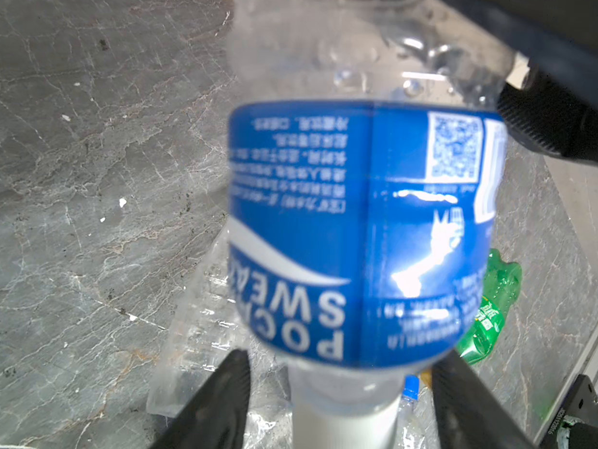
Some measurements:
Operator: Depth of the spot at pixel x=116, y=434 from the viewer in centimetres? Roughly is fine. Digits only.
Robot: 25
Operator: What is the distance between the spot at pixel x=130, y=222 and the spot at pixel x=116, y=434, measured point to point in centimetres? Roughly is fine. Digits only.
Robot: 13
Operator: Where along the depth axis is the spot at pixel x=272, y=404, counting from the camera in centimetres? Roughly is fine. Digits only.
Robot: 28
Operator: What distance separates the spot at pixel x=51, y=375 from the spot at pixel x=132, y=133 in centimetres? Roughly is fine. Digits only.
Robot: 16
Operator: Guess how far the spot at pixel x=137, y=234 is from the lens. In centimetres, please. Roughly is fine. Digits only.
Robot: 26
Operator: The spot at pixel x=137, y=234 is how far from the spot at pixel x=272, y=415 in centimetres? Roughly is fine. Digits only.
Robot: 17
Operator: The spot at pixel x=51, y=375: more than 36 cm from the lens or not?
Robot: no
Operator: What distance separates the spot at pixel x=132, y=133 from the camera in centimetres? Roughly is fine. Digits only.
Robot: 27
